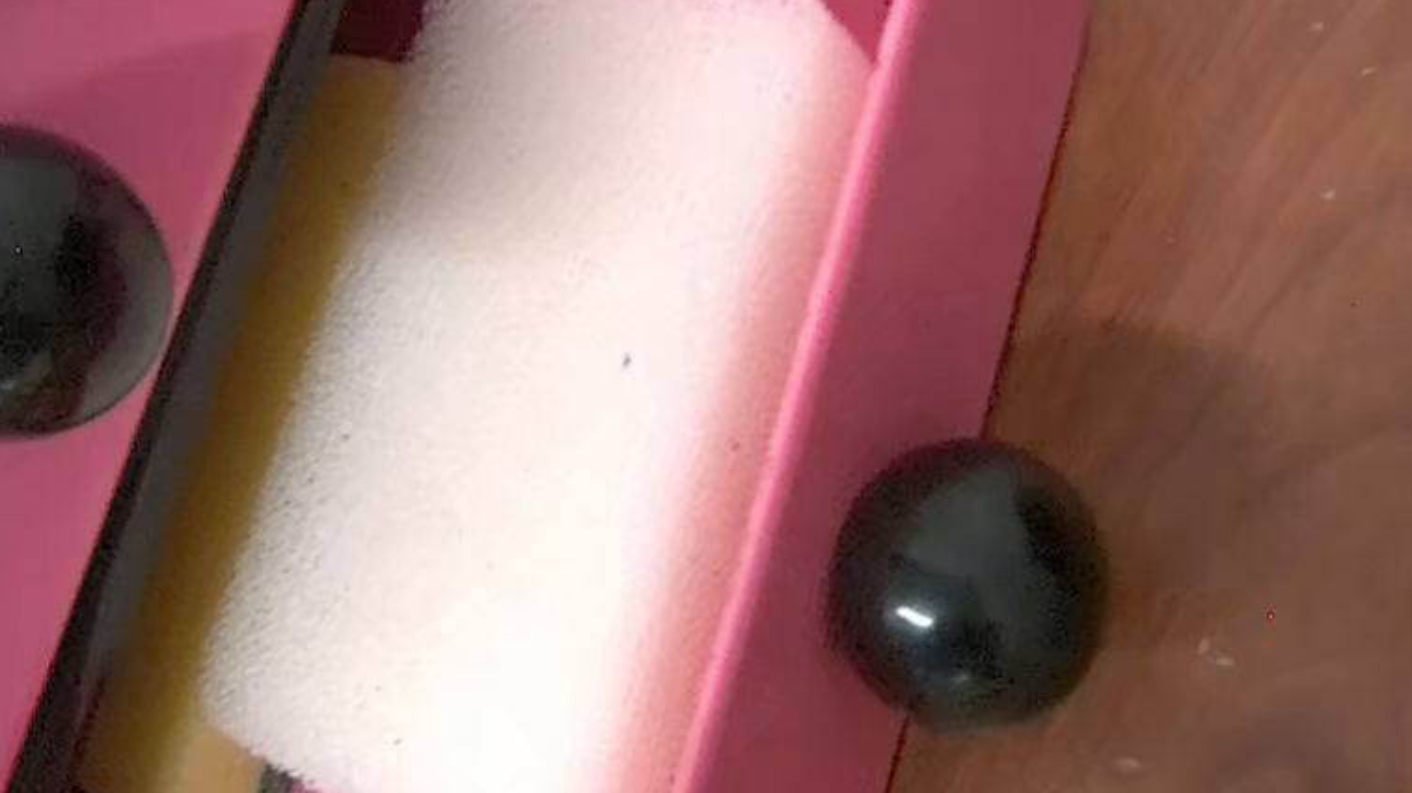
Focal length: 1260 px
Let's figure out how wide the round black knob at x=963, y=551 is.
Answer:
2.9 cm
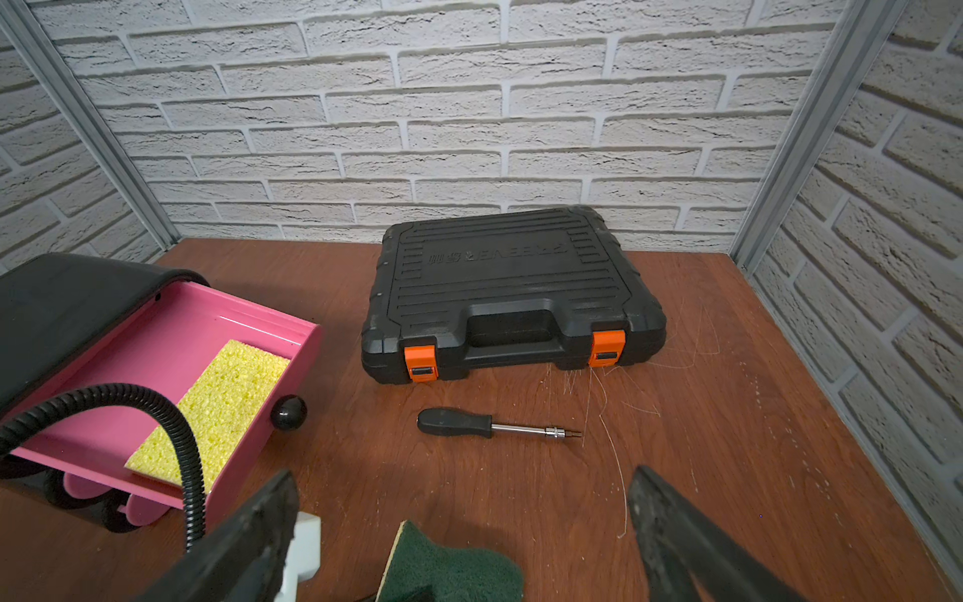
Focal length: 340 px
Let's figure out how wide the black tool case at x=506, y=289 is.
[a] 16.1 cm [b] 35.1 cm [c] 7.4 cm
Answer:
b
